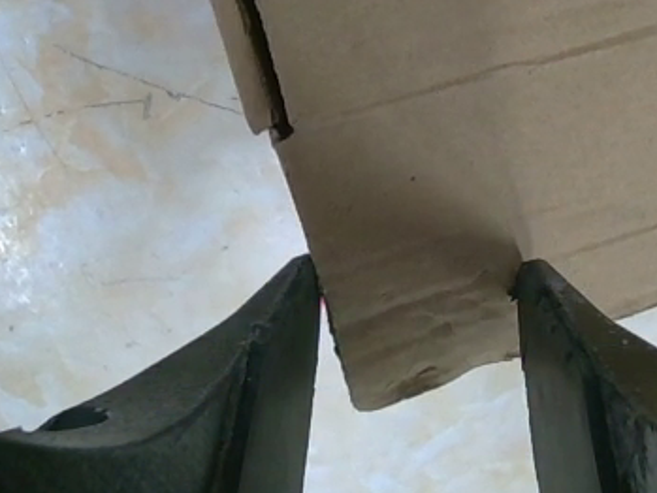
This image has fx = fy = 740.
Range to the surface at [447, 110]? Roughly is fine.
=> That's 0.13 m.
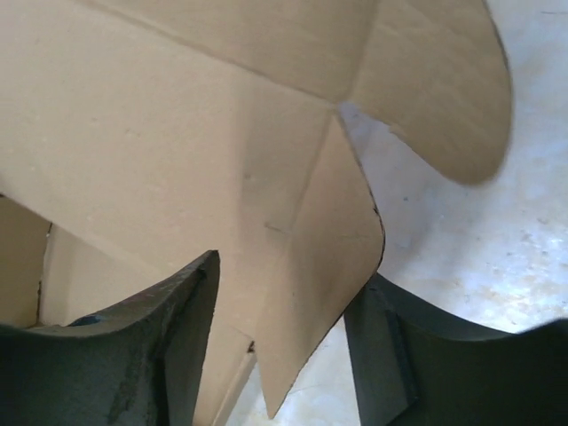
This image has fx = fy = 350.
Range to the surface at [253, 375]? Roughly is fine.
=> That's 0.32 m.
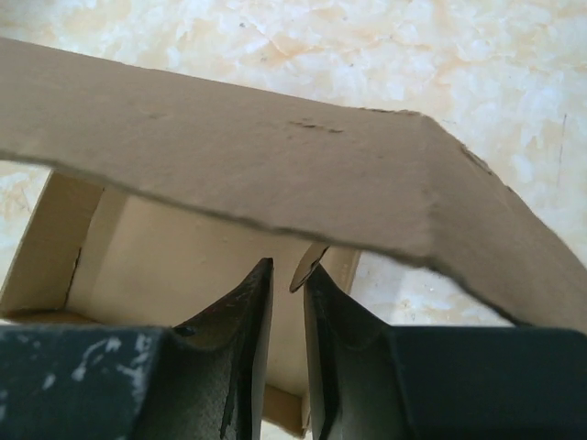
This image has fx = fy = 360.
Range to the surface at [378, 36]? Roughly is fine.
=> That's 0.34 m.
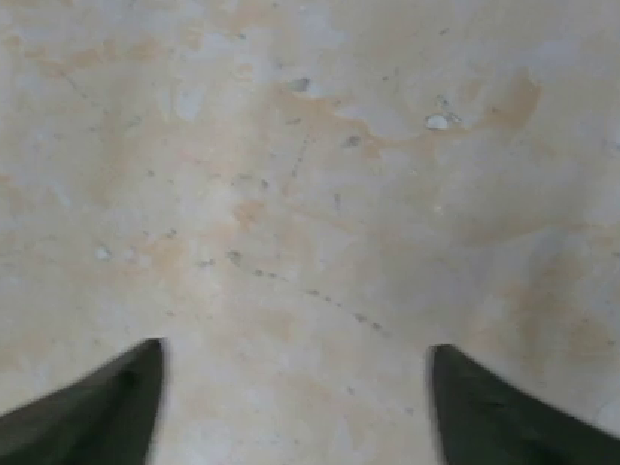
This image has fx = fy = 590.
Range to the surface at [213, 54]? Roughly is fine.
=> That's 0.25 m.
